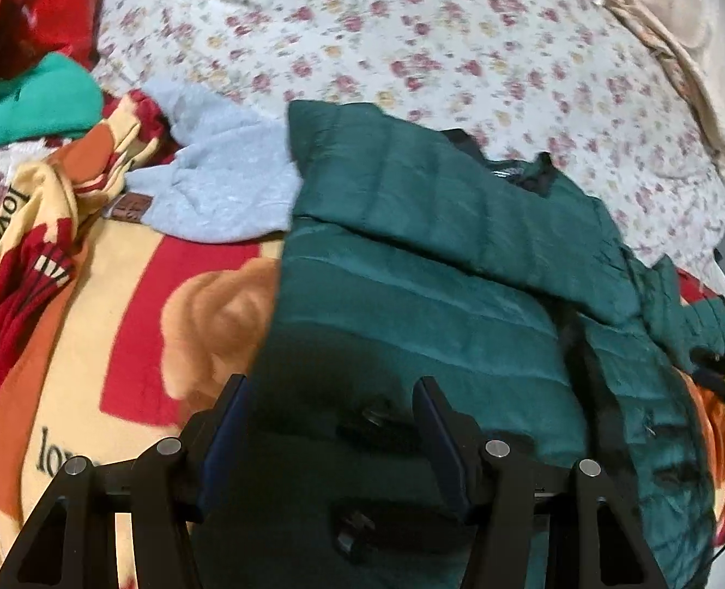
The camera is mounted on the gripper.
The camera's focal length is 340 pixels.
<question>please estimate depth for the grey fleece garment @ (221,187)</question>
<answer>Estimated at 28.9 cm.</answer>
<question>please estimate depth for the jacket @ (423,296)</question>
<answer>Estimated at 20.6 cm.</answer>
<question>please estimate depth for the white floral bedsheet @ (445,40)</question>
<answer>Estimated at 36.6 cm.</answer>
